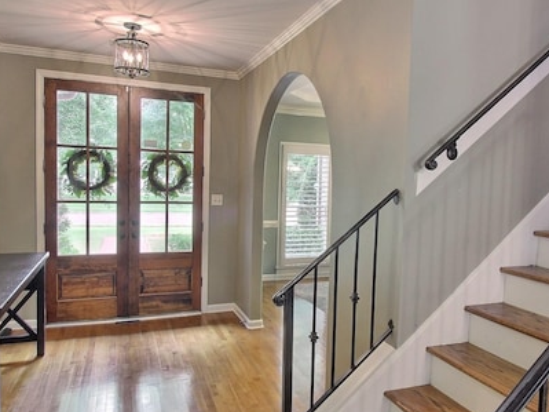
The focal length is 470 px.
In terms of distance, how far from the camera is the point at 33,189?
463 cm

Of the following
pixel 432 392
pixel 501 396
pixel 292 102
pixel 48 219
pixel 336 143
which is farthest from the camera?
pixel 292 102

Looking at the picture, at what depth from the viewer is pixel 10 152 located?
456 centimetres

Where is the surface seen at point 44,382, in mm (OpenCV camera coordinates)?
(-1639, 1269, 3532)

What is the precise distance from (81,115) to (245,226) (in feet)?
6.23

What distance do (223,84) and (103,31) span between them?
1.45 m

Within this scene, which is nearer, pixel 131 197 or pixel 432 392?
pixel 432 392

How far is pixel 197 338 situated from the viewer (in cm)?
444

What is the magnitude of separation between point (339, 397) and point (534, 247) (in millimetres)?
1310

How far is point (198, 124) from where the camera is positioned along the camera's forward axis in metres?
5.07

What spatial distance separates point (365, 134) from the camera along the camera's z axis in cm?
253

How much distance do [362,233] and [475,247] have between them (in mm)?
587

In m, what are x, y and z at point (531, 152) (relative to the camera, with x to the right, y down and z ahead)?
(1.37, -0.29, 2.41)

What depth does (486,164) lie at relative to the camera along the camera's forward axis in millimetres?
2302

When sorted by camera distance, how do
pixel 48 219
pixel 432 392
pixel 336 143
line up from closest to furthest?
pixel 432 392
pixel 336 143
pixel 48 219

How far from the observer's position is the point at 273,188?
7051 millimetres

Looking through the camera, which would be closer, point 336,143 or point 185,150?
point 336,143

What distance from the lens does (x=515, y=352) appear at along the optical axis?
2006mm

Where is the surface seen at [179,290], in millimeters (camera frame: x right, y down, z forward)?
(-991, 892, 5102)

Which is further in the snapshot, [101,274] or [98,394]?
[101,274]

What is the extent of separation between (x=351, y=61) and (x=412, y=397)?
181 centimetres

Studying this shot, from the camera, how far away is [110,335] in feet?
14.8

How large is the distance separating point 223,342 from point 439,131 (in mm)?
2924
